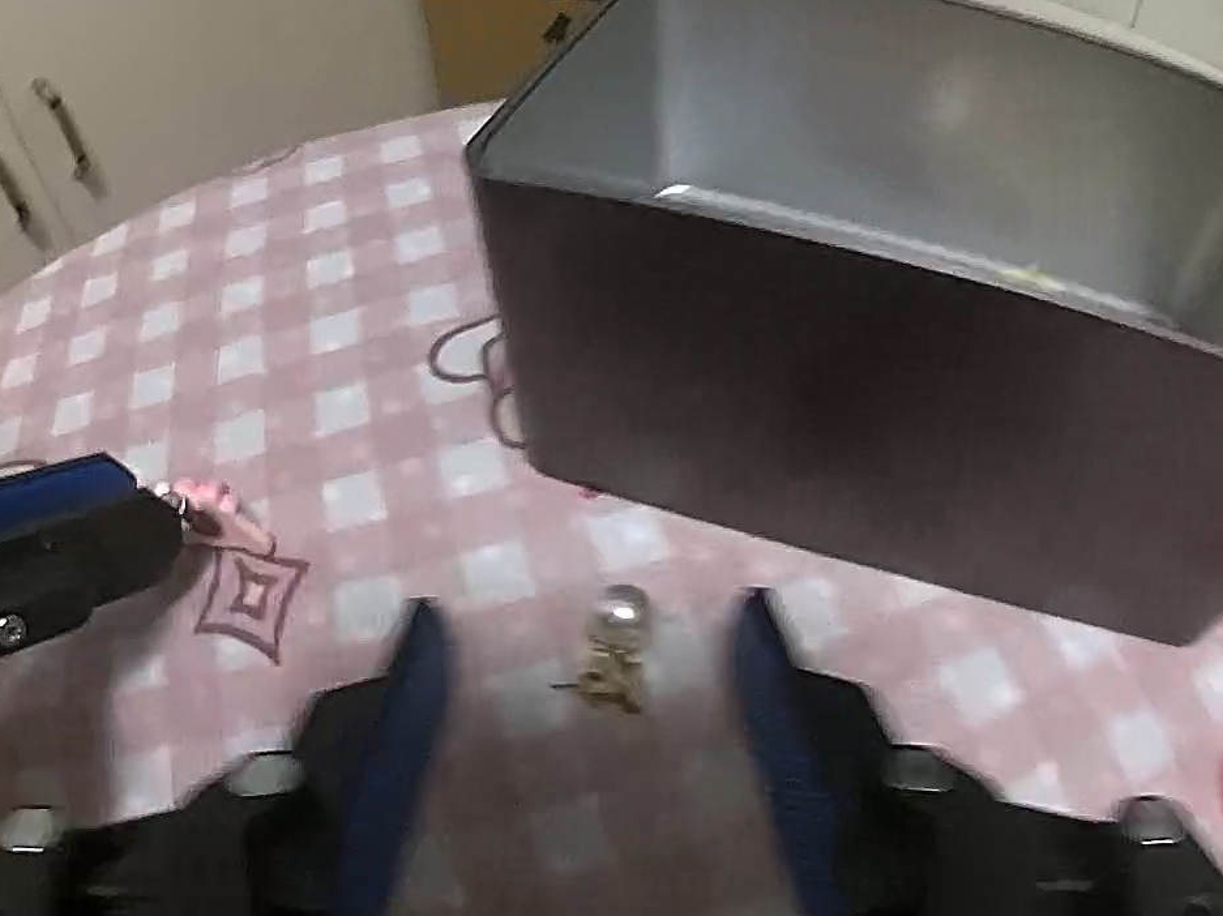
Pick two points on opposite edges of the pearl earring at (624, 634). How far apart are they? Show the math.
True size ≈ 2.0 cm
Edges: (603, 702), (639, 589)
Size in pixels = √((639 − 603)² + (702 − 589)²) = 119 px
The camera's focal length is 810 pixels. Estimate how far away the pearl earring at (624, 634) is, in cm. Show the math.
Depth = focal length × true size / size in pixels = 810 × 2.0 / 119 = 13.6 cm
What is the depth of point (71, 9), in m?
0.506
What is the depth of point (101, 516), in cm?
11.7
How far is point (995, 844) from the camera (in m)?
0.063
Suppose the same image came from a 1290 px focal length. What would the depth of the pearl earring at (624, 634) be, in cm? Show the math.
Depth = focal length × true size / size in pixels = 1290 × 2.0 / 119 = 21.7 cm
